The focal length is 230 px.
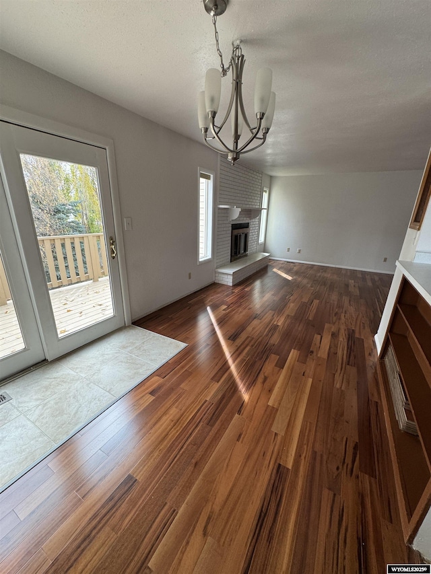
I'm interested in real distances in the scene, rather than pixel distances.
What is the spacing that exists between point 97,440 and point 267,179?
21.8ft

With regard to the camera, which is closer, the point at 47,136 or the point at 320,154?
the point at 47,136

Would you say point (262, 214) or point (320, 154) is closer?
point (320, 154)

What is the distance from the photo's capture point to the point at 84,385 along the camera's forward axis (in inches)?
72.2

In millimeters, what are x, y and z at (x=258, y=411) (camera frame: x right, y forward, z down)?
(312, 1655, 910)

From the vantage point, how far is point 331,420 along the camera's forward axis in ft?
5.23

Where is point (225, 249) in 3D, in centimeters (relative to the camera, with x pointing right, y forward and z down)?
(22, 477, -78)

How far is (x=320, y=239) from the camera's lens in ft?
20.4

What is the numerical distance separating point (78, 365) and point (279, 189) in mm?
6392

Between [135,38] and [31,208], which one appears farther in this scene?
[31,208]

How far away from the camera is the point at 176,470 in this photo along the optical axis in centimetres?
126

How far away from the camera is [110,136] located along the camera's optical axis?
221 cm

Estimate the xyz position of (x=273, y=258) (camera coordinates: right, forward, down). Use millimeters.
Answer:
(1787, 7035, -899)

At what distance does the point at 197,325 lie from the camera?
113 inches

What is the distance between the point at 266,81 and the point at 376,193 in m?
5.66

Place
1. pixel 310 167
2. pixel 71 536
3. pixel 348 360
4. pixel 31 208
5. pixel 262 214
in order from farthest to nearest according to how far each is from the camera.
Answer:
pixel 262 214, pixel 310 167, pixel 348 360, pixel 31 208, pixel 71 536

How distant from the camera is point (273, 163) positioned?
464 cm

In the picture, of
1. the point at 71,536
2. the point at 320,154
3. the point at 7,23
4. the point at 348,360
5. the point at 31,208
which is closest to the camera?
the point at 71,536

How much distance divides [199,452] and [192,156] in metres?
3.53

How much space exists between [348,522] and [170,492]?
0.87m

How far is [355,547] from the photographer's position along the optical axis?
98 centimetres

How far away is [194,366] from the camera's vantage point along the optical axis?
2.12 meters

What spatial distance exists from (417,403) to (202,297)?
2851mm
